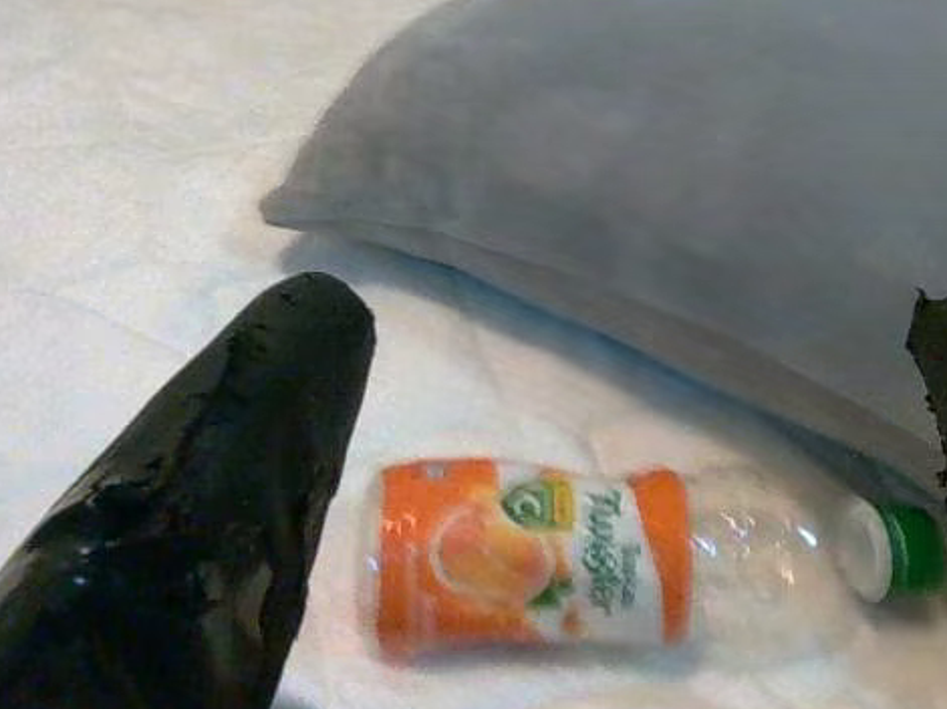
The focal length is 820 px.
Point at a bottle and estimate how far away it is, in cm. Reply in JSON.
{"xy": [724, 564], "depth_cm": 28.3}
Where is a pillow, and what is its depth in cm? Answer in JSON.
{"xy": [716, 148], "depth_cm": 28.1}
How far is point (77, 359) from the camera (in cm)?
34.0
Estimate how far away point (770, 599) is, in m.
0.277
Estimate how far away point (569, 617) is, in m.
0.246
